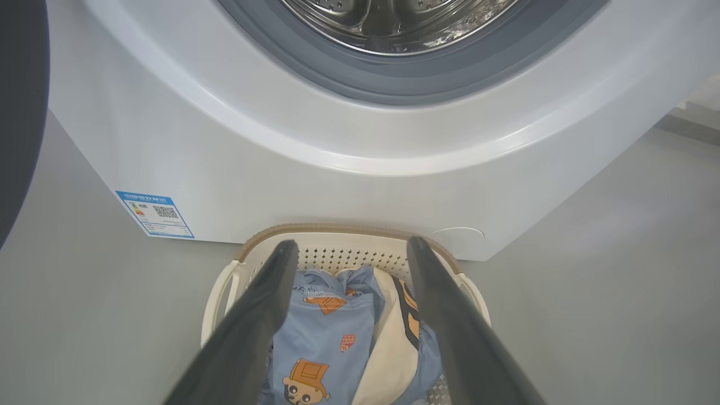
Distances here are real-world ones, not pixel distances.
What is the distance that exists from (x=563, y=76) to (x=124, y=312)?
592 mm

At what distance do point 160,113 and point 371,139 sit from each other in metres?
0.202

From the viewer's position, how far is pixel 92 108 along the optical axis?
0.239 m

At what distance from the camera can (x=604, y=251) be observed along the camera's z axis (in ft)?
2.148

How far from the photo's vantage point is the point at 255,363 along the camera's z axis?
70 millimetres

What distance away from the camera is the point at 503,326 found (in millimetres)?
484

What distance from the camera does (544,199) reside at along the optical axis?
367 mm

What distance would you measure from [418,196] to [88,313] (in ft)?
1.559

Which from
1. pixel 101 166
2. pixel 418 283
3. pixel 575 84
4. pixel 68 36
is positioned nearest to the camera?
pixel 418 283

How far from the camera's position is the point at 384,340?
334mm

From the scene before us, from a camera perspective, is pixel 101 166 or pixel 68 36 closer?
pixel 68 36

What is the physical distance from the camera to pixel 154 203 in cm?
35.4

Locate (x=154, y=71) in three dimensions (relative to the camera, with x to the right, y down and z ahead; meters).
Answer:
(-0.167, -0.119, 0.216)

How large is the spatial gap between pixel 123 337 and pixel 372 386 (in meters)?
0.335

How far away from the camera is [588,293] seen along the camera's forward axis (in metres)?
0.571

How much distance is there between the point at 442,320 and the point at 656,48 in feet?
1.043

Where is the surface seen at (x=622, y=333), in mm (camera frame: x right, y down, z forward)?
(517, 230, 530)

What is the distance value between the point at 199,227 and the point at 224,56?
0.258m

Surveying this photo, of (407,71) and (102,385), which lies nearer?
(407,71)

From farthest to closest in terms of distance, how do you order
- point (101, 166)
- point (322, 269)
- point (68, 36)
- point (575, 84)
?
point (322, 269) > point (101, 166) > point (575, 84) > point (68, 36)

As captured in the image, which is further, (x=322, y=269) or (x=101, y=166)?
(x=322, y=269)

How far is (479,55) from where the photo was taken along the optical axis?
0.783 ft

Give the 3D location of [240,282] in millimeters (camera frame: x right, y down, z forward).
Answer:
(-138, 74, 315)
